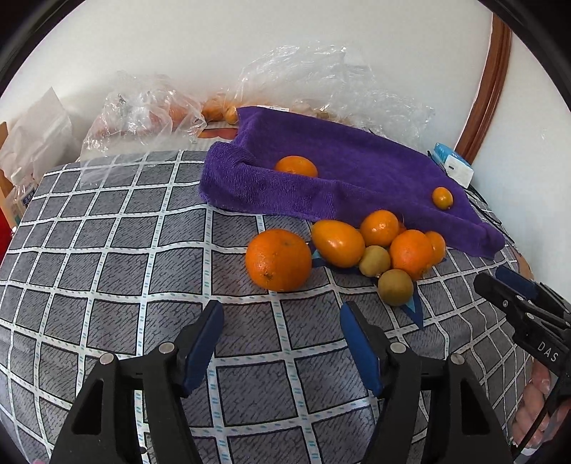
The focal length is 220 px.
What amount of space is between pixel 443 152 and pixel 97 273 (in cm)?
67.9

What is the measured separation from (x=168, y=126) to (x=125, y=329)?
238mm

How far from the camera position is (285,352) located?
111 mm

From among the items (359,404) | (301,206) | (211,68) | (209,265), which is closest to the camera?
(359,404)

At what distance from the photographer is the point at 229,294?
12.8cm

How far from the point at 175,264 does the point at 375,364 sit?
12.7 cm

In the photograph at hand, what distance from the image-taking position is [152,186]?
0.180 metres

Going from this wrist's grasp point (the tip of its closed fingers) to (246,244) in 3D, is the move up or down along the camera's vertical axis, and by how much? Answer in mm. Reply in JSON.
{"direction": "up", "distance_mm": 38}

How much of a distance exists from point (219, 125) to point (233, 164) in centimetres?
23.0

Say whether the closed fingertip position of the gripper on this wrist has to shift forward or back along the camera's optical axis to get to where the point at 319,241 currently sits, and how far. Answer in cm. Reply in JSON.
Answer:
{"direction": "forward", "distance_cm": 2.2}

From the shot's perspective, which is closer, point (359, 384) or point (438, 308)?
point (359, 384)

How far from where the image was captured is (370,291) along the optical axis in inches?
5.95

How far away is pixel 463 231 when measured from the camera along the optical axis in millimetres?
195

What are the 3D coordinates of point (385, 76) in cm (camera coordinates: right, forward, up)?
(23.9, 34.8, 39.6)

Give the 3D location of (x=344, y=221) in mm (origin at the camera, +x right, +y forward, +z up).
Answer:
(52, 179, 22)

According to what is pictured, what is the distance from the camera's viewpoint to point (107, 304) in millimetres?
104

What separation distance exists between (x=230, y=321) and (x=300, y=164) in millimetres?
143

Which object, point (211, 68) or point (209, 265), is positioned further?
point (211, 68)

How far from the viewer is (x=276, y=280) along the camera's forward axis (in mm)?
123

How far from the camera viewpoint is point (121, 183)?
0.570 feet

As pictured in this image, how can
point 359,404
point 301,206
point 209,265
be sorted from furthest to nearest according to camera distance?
point 301,206 → point 209,265 → point 359,404

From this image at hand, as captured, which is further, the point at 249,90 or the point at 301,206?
the point at 249,90

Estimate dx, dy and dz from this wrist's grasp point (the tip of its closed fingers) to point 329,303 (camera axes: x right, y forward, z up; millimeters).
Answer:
(31, 5, -1)

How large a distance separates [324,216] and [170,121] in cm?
22.7

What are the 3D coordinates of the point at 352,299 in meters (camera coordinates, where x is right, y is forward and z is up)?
(0.048, 0.143, -0.035)

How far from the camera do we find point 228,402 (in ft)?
0.285

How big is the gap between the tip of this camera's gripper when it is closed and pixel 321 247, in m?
0.049
